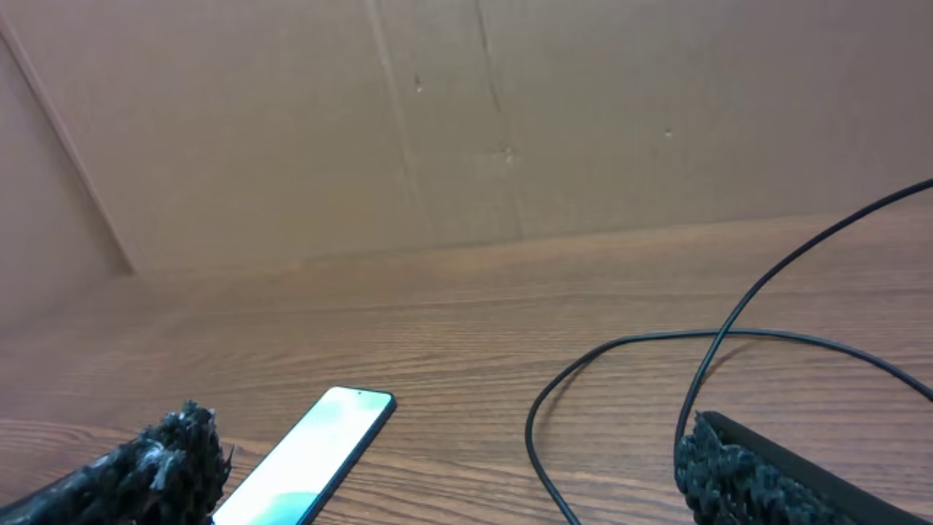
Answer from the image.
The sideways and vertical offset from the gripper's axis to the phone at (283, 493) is 12.9 centimeters to the left and 22.0 centimeters down.
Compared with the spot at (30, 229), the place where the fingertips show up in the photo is lower.
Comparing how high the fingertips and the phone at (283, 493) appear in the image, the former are higher.
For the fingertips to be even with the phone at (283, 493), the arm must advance 16.4 centimeters.
